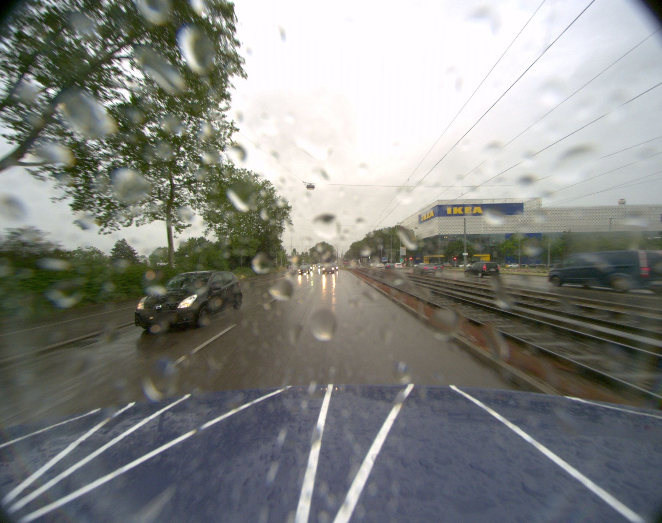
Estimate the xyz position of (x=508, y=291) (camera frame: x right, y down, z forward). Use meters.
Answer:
(9.64, 1.63, 12.91)

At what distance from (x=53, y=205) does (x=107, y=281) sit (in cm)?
385

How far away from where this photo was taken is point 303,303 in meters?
10.1

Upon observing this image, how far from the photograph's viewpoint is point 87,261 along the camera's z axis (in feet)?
36.0

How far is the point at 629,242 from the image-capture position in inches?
1129

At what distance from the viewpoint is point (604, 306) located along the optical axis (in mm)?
8312

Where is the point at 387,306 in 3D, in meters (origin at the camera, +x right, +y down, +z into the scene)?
(2.03, 1.61, 8.57)

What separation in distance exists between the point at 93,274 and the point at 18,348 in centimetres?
704

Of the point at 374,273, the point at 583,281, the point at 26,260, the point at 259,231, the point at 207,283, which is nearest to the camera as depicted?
the point at 207,283

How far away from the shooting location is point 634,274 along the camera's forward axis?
1109cm

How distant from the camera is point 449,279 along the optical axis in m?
20.0

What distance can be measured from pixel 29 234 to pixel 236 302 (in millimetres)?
8255

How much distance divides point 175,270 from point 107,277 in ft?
18.1

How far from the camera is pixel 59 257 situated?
30.7ft

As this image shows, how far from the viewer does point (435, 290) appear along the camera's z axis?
1370 centimetres

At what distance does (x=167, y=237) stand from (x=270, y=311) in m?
12.7

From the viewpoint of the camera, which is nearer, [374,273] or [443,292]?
[443,292]

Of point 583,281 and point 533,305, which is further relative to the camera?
point 583,281

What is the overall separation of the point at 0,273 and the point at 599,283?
25357 mm

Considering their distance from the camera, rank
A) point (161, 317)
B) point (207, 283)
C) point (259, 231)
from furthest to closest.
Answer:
point (259, 231) → point (207, 283) → point (161, 317)

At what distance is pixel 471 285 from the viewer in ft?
53.3

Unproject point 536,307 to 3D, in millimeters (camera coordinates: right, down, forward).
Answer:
(7674, 1729, 8896)

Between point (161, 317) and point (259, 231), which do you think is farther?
point (259, 231)
